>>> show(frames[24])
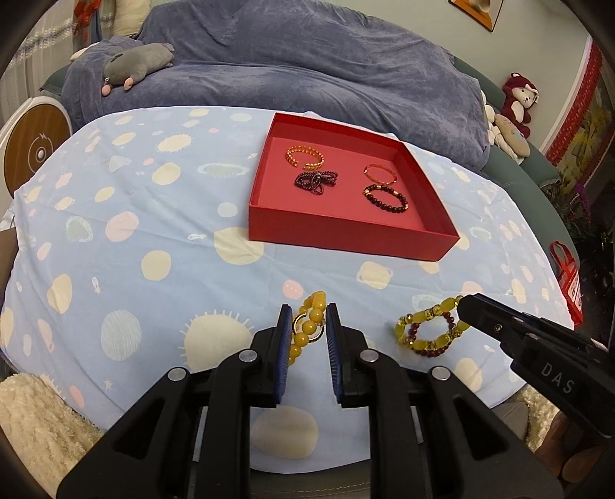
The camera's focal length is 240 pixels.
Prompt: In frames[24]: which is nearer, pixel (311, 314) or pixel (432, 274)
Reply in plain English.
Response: Between pixel (432, 274) and pixel (311, 314), the nearer to the camera turns out to be pixel (311, 314).

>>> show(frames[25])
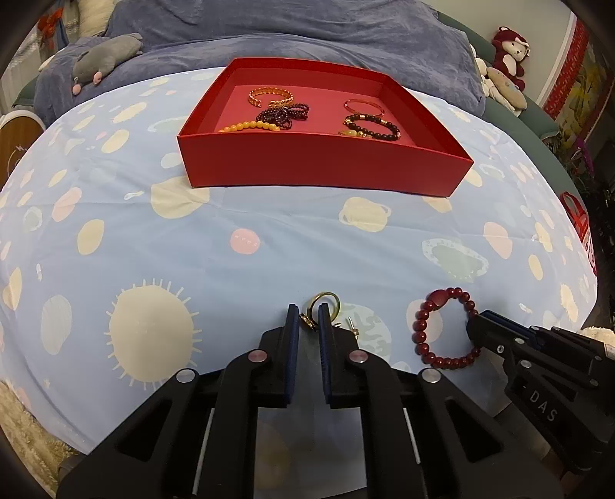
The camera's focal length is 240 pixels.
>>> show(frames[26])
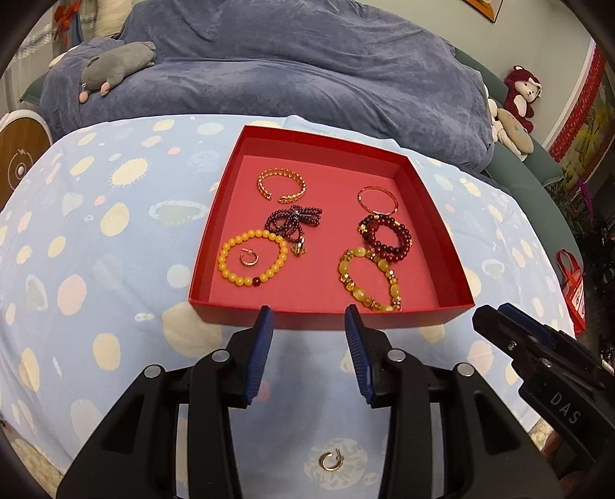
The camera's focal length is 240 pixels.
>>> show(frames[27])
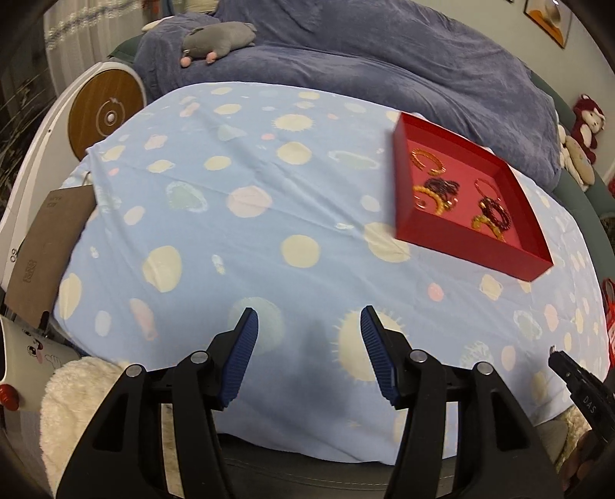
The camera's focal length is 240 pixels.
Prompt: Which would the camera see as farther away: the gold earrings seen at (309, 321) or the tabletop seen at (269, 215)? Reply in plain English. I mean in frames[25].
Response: Between the gold earrings seen at (309, 321) and the tabletop seen at (269, 215), the object deeper in the scene is the tabletop.

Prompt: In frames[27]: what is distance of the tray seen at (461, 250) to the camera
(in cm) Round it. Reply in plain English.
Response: The distance between the lens and the tray seen at (461, 250) is 22 cm.

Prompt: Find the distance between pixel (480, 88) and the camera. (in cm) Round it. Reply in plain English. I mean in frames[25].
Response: The range from the camera to pixel (480, 88) is 83 cm.

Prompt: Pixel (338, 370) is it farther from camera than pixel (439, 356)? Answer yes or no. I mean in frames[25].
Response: no

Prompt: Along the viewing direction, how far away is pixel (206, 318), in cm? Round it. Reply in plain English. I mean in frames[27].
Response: Judging by eye, pixel (206, 318) is 17 cm from the camera.

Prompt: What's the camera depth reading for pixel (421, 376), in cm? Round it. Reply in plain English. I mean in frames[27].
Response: Pixel (421, 376) is at a depth of 6 cm.

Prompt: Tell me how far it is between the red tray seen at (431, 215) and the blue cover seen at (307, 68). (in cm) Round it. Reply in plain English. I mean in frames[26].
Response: The straight-line distance between the red tray seen at (431, 215) and the blue cover seen at (307, 68) is 93 cm.

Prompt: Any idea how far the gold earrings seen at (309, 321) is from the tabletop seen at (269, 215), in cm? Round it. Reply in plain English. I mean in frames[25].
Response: A straight line from the gold earrings seen at (309, 321) to the tabletop seen at (269, 215) would be 8 cm long.

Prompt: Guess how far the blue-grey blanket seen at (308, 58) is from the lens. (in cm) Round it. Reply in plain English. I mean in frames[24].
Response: The depth of the blue-grey blanket seen at (308, 58) is 93 cm.

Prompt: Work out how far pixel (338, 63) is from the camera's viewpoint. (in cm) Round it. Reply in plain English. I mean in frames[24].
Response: The estimated depth of pixel (338, 63) from the camera is 95 cm.

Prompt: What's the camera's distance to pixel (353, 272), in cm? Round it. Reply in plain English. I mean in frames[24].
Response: Pixel (353, 272) is at a depth of 24 cm.

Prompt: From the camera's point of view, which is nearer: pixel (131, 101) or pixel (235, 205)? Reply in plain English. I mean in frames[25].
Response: Looking at pixel (131, 101) and pixel (235, 205), the camera sits closer to pixel (235, 205).

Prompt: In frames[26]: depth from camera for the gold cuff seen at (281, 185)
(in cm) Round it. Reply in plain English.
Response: The z-distance from the camera to the gold cuff seen at (281, 185) is 28 cm.

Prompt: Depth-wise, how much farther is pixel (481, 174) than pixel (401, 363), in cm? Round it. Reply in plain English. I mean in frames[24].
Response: The camera's distance to pixel (481, 174) is greater than its distance to pixel (401, 363) by 82 cm.

